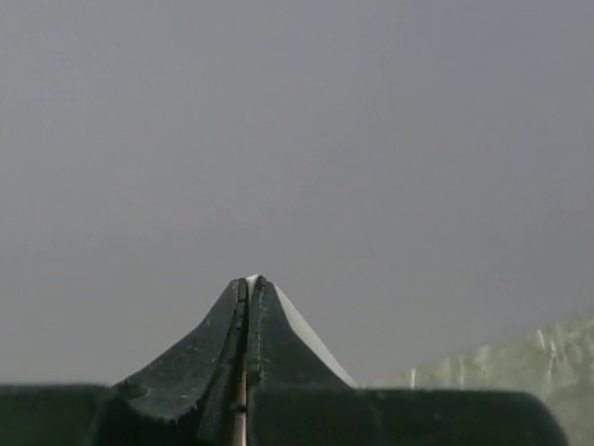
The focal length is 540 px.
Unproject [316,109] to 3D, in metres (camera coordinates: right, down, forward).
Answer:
(0.016, -0.097, 0.461)

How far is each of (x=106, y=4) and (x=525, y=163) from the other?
39.3 cm

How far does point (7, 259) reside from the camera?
0.541 m

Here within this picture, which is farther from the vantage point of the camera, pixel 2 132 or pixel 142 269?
pixel 142 269

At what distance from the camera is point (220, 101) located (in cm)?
44.8

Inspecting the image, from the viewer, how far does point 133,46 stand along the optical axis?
410 mm

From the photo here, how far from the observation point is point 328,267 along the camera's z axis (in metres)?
0.585

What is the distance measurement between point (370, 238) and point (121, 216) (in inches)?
9.99

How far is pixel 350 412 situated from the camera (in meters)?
0.033

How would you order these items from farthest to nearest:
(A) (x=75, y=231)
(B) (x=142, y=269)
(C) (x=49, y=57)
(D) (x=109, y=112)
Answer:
(B) (x=142, y=269) > (A) (x=75, y=231) > (D) (x=109, y=112) > (C) (x=49, y=57)

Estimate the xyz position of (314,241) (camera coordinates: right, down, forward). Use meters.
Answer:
(0.018, 0.019, 0.559)

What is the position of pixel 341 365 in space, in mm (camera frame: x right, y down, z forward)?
(58, 186, 701)

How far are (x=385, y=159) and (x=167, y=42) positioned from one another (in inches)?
8.60

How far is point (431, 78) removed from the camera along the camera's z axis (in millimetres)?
451

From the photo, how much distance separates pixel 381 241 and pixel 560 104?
0.683ft

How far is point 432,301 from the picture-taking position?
63.3 cm

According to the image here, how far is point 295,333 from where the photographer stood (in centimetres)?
10.4

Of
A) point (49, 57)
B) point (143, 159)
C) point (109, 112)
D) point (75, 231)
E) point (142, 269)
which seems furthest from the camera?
point (142, 269)

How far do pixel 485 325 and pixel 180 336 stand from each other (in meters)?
0.377

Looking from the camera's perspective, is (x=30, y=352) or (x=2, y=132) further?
(x=30, y=352)

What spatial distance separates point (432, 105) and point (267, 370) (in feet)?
1.381

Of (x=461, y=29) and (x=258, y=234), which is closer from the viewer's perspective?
(x=461, y=29)

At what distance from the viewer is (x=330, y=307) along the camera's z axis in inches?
24.77
